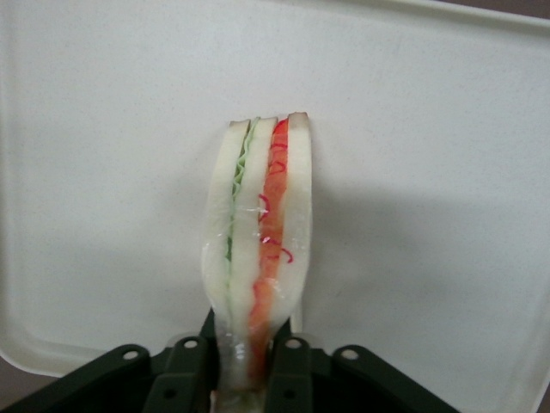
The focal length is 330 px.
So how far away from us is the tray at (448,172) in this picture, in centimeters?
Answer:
19.6 centimeters.
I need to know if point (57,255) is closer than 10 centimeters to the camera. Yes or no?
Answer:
No.
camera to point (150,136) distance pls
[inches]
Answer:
7.8 inches.
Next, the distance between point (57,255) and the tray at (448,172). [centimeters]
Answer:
25.4 centimeters.
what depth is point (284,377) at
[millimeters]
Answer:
93 millimeters.
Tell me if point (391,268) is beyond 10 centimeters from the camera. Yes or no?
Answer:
Yes.
